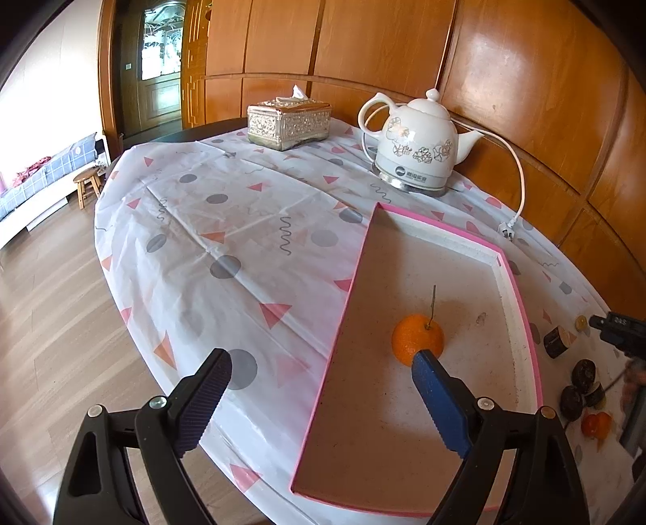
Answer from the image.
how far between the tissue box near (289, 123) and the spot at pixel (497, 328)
0.498m
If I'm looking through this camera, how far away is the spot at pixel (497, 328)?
0.211m
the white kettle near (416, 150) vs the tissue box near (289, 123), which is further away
the tissue box
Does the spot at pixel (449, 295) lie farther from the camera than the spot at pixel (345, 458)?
yes
